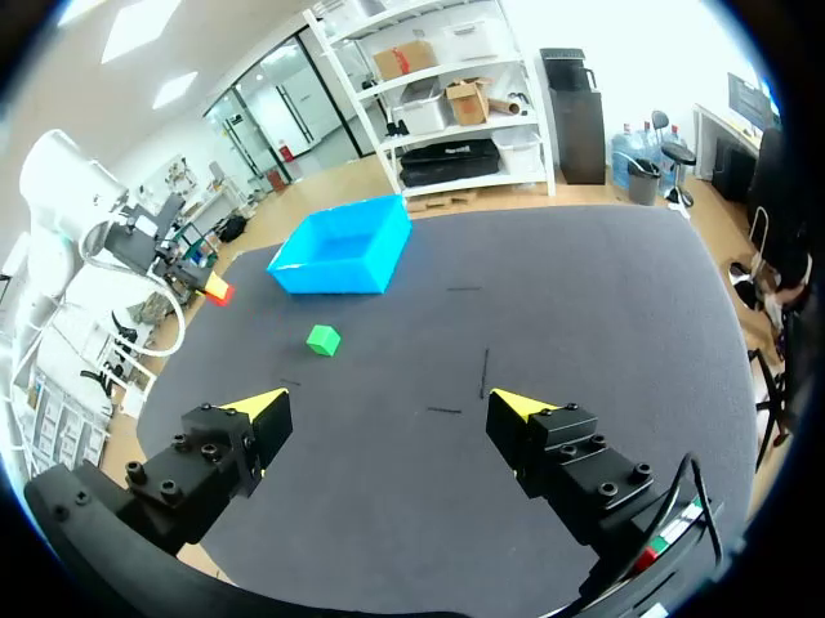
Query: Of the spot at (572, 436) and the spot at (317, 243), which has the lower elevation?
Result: spot at (317, 243)
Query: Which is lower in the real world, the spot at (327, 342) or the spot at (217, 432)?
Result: spot at (327, 342)
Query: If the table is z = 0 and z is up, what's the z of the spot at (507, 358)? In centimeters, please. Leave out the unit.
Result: 0.0
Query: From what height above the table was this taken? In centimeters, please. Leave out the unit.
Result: 26.6
